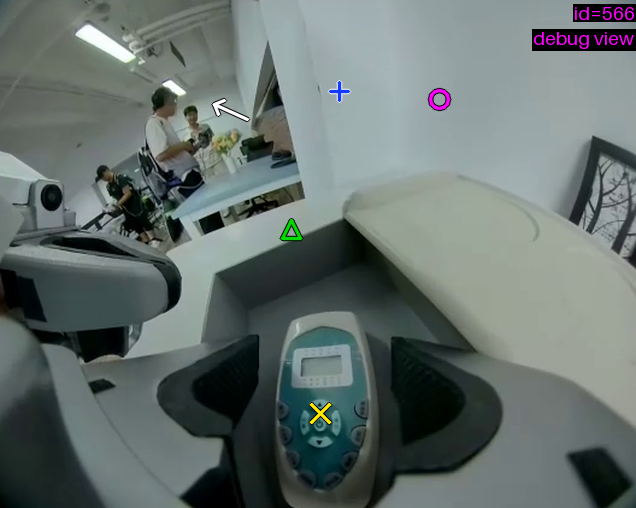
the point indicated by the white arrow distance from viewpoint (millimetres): 3488
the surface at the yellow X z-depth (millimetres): 62
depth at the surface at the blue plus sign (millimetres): 292
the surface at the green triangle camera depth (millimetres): 291
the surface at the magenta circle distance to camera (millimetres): 242
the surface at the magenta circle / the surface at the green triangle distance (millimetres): 376
